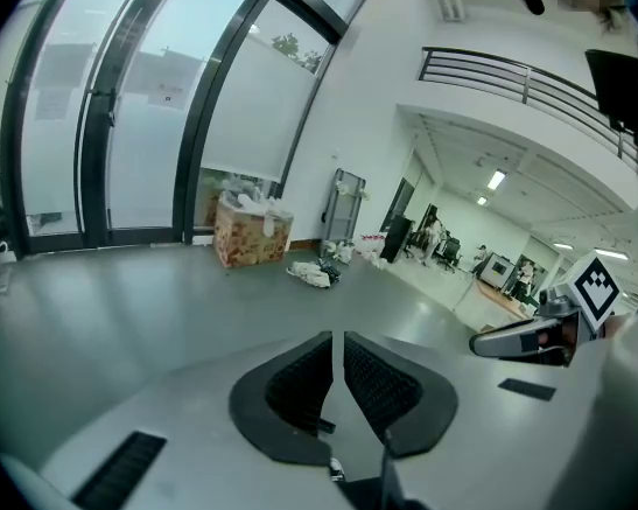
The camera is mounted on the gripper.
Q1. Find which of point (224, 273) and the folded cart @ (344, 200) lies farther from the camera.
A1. The folded cart @ (344, 200).

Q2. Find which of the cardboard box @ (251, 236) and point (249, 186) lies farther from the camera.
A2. Point (249, 186).

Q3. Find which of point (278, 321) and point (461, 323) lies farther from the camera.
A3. Point (461, 323).

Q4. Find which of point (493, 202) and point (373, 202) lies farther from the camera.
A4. Point (493, 202).

